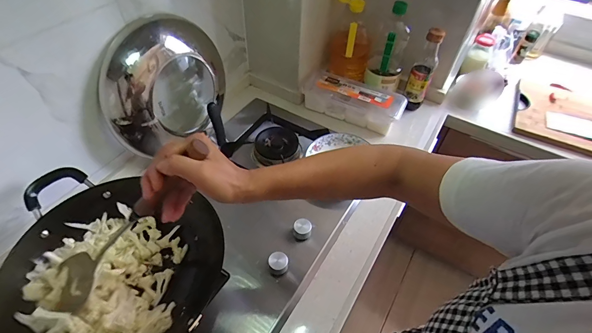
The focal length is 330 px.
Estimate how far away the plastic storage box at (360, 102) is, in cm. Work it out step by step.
Edge pixels: (304, 85), (400, 117)
Actual size: about 28.0 cm
Apparent size = sqrt((400 - 304)^2 + (117 - 85)^2) = 101 px
Distance from the camera = focal length * actual size / apparent size = 330 * 28.0 / 101 = 91.5 cm
